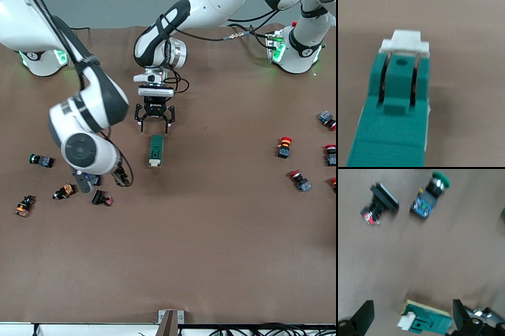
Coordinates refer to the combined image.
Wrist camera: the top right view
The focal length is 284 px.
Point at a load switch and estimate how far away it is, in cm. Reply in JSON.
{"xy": [393, 135], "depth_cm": 17.4}
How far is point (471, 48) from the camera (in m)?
0.333
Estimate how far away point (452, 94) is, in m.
0.262
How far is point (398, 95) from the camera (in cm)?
19.6
